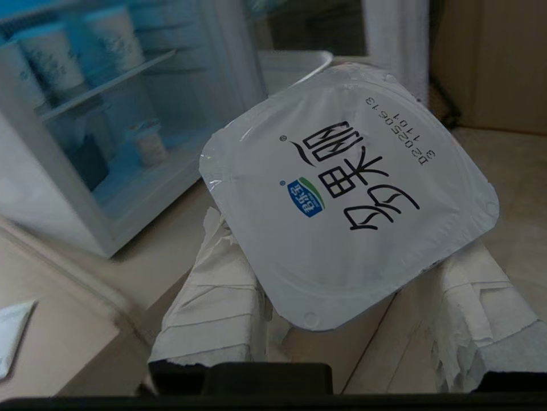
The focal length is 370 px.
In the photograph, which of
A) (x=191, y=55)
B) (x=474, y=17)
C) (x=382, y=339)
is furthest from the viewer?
(x=474, y=17)

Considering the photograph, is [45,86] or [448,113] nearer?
[45,86]

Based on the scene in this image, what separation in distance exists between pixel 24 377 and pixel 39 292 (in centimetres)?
14.0

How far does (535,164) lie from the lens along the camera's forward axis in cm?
168.7

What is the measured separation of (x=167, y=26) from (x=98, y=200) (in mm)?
334

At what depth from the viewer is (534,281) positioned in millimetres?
1190

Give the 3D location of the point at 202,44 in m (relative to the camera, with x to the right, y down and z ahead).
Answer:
(-0.124, -0.285, 0.668)

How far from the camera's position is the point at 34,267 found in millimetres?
597

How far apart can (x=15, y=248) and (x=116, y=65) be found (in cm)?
33.7

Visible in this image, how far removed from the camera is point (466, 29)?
5.709ft

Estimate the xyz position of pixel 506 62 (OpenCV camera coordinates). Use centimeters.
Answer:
(114.6, -70.3, 170.8)

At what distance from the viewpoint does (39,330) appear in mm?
492

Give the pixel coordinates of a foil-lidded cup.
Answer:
(348, 194)

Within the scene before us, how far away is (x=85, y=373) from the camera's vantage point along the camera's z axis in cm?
44.1

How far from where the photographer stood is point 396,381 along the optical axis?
3.302 feet

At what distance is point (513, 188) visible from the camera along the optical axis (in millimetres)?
1572

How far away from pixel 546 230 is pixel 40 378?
1.628 metres

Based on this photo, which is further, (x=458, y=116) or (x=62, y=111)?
(x=458, y=116)
